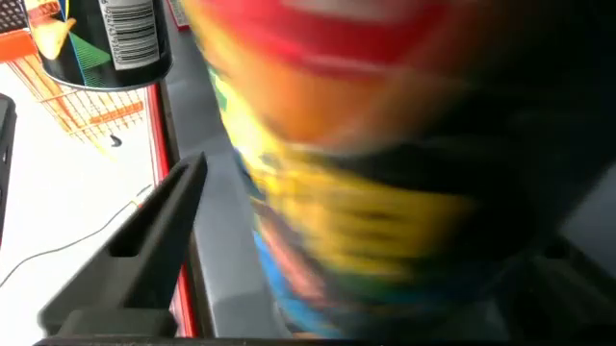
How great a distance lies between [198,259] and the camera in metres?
0.182

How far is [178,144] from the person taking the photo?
23.0 cm

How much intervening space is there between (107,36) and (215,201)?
4.20 inches

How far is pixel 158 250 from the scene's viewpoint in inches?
3.16

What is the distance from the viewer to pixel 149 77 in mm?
179

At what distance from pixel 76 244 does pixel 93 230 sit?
71mm

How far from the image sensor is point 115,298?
0.065 metres

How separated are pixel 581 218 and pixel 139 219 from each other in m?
0.244

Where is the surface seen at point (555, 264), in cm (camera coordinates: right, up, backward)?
(6.0, -2.2, -7.4)

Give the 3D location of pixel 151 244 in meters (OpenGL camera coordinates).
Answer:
(-0.039, -0.018, -0.079)

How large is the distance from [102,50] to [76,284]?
13.3cm

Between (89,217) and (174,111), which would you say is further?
(89,217)

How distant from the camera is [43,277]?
109.1 cm

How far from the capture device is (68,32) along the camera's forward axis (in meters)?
0.147

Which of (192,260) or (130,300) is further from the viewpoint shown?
(192,260)

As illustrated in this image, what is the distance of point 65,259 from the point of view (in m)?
1.120

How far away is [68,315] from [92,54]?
0.141m

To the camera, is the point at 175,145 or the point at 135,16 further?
the point at 175,145

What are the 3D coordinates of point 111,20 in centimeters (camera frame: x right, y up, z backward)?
(-9.2, 7.2, -14.9)

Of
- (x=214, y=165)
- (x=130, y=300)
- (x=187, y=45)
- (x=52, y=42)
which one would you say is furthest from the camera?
(x=187, y=45)

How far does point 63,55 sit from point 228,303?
0.497ft

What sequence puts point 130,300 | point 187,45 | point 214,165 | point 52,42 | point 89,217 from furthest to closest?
point 89,217 > point 187,45 > point 214,165 > point 52,42 > point 130,300

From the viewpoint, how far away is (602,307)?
64 millimetres
